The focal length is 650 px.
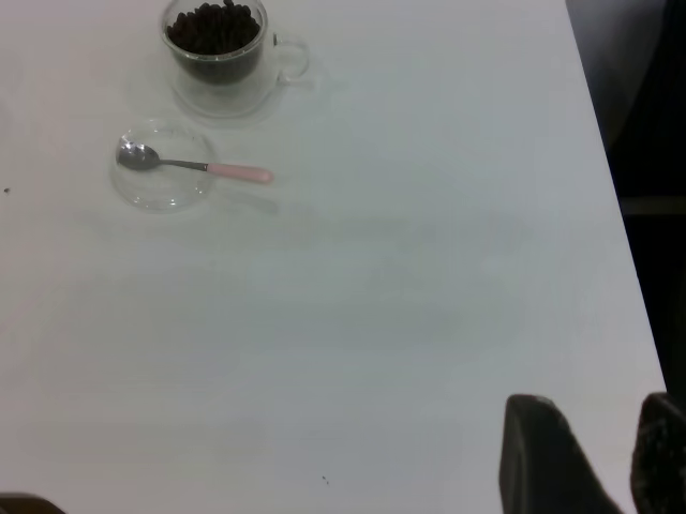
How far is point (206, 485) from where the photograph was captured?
43.0cm

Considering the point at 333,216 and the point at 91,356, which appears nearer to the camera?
the point at 91,356

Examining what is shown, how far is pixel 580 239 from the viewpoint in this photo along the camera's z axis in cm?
53.2

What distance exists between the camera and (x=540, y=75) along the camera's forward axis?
0.616 m

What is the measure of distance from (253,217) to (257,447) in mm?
185

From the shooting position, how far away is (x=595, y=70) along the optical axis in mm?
923

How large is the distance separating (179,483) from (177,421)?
0.135ft

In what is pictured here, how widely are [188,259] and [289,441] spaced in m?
0.164

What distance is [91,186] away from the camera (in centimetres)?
53.8

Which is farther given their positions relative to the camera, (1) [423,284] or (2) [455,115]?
(2) [455,115]

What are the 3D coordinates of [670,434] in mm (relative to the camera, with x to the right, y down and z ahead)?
(59, 30, 116)

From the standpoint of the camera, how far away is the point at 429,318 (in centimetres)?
49.4

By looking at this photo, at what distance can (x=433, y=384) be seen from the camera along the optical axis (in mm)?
469

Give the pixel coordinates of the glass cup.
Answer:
(221,58)

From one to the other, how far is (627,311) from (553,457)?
1.463ft

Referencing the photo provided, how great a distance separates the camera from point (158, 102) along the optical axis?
584 millimetres

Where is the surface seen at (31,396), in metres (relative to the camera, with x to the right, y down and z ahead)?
(-0.211, 0.092, 0.454)

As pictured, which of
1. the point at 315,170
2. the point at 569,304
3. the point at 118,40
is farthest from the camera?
the point at 118,40
